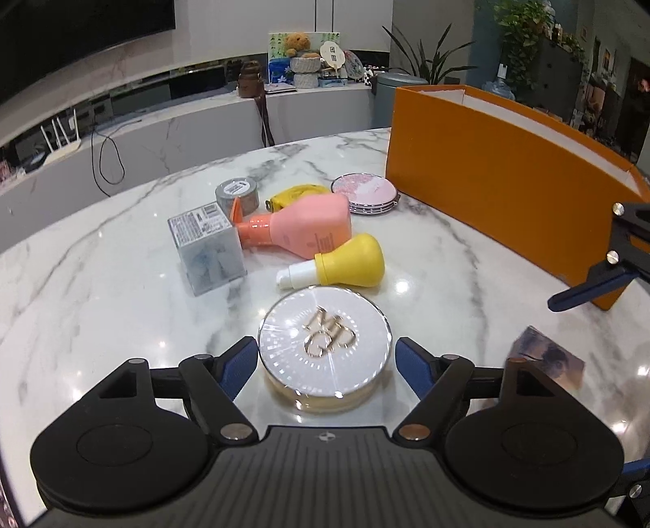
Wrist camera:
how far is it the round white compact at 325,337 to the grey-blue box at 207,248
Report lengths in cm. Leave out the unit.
11.2
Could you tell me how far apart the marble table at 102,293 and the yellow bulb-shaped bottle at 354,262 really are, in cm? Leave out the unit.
21.9
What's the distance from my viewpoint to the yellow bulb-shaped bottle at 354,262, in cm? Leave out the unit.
20.4
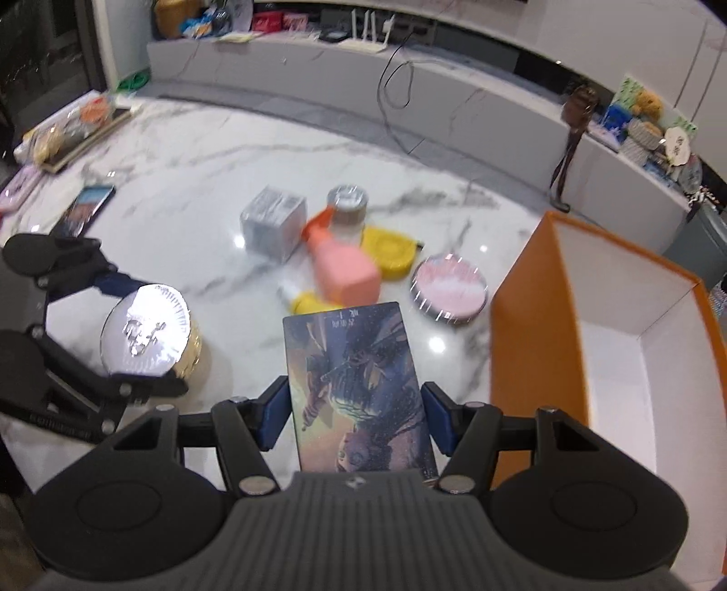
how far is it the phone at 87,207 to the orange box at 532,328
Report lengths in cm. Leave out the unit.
51.6
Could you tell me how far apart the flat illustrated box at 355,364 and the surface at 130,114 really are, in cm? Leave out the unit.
70.5
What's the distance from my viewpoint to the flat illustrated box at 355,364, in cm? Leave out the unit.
13.0
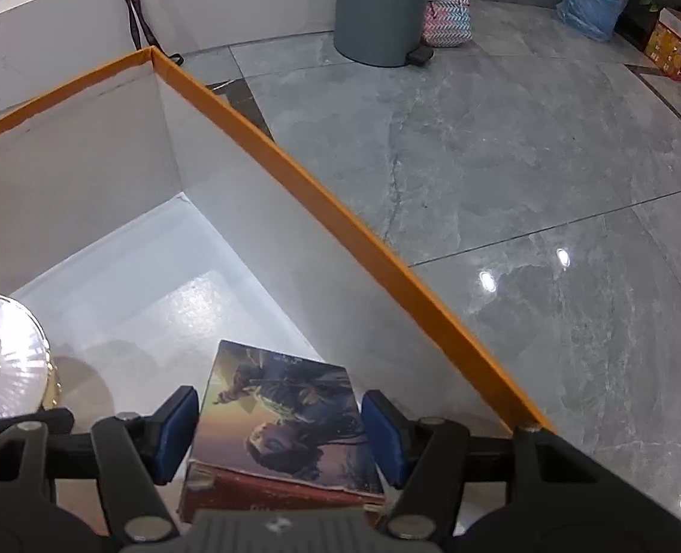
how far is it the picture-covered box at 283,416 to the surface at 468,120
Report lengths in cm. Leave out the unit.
105.5
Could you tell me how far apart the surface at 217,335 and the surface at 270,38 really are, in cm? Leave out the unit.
118.2
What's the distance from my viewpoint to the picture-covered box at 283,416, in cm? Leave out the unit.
12.9
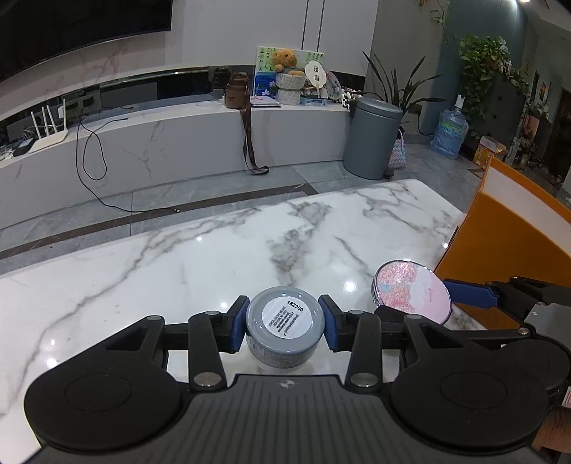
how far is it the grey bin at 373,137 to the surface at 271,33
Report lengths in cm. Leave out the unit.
75.6
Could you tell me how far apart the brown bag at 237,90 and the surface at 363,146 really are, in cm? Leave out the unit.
66.4
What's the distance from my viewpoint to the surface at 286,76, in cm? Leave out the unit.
110.8
